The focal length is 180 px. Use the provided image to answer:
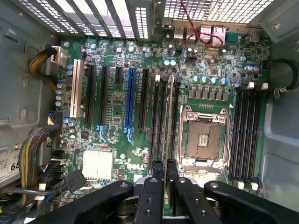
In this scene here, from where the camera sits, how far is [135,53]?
28.3 cm

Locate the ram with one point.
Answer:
(170, 117)

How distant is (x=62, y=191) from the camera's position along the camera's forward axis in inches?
8.77

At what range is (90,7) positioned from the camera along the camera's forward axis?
196mm

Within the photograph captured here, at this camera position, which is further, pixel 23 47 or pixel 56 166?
pixel 56 166

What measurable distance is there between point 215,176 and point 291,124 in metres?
0.125

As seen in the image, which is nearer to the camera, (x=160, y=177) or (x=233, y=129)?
(x=160, y=177)

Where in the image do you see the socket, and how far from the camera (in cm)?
(204, 137), 28.3 cm

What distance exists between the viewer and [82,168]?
0.276 m

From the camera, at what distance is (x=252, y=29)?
0.252 m

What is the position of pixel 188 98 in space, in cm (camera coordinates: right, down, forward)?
(6.1, -2.3, 28.3)

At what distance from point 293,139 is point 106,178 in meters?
0.257

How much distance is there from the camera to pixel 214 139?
0.926 ft

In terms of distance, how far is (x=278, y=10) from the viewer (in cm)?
19.8

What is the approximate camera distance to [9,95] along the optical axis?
7.99 inches

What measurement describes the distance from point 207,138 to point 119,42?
0.661 feet

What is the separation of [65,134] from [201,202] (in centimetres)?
25.6

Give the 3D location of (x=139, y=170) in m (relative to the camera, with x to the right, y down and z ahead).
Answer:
(-0.015, 0.088, 0.288)

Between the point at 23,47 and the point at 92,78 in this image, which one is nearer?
the point at 23,47
